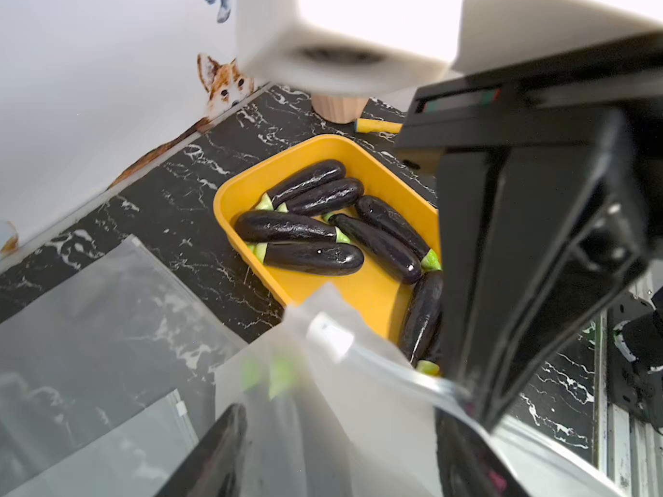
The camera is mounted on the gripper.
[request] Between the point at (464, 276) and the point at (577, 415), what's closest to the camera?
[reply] Closer: the point at (464, 276)
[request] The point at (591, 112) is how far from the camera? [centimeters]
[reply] Estimated at 6.9 centimeters.
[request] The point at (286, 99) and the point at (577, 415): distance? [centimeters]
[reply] It's about 68.1 centimeters.
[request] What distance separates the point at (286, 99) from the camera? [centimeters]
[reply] Estimated at 65.6 centimeters.
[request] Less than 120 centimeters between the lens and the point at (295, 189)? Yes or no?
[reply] yes
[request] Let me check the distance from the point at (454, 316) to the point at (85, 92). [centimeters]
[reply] approx 48.8 centimeters
